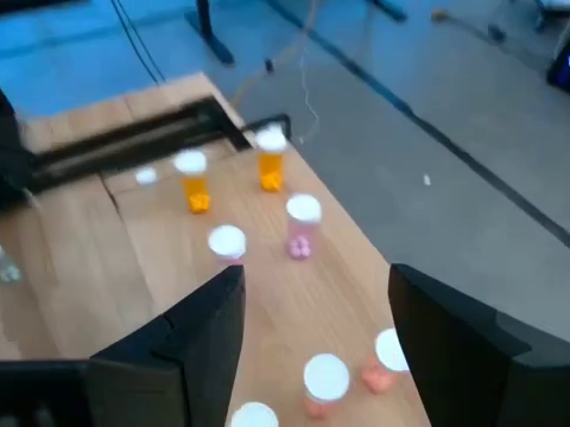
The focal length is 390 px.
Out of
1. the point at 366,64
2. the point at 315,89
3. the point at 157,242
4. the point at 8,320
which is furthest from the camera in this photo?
the point at 366,64

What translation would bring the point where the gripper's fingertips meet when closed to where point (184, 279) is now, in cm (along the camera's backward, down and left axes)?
(-21.8, 3.8, 9.6)

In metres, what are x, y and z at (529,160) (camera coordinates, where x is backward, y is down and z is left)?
(-1.880, -0.262, -1.208)

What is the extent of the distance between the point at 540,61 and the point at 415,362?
10.034 ft

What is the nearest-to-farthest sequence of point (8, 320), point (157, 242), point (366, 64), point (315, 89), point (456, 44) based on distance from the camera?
point (157, 242) → point (8, 320) → point (315, 89) → point (366, 64) → point (456, 44)

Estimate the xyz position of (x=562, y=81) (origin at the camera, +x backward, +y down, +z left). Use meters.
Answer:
(-2.258, -0.790, -1.655)

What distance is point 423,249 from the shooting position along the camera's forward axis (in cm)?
154.2

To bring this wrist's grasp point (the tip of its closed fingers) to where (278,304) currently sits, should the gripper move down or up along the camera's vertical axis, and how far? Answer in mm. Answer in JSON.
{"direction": "down", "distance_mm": 56}

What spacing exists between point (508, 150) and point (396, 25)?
1.335 meters

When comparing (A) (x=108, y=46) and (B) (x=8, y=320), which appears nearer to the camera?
(B) (x=8, y=320)

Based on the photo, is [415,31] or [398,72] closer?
[398,72]

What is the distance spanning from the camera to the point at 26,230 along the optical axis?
52.9 cm

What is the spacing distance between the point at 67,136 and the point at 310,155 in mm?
1325

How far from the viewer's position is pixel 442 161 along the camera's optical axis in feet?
6.103

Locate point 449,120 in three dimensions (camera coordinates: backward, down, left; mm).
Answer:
(-2067, -505, -891)

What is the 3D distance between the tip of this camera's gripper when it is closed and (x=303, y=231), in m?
0.207

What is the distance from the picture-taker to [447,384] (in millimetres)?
75

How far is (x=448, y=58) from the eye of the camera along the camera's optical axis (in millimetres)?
2451

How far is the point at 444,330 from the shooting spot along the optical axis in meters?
0.075

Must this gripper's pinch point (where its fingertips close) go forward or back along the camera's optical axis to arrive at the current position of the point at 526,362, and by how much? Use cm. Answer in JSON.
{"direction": "back", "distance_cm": 5.3}

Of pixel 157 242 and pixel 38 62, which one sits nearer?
pixel 157 242

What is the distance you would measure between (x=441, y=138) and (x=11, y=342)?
6.464 ft

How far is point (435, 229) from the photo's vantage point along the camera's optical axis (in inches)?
63.09

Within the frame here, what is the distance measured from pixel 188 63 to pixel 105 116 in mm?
1841

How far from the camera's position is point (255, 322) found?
30.6 centimetres

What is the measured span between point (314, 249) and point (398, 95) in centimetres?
207.6

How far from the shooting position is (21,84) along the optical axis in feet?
7.038
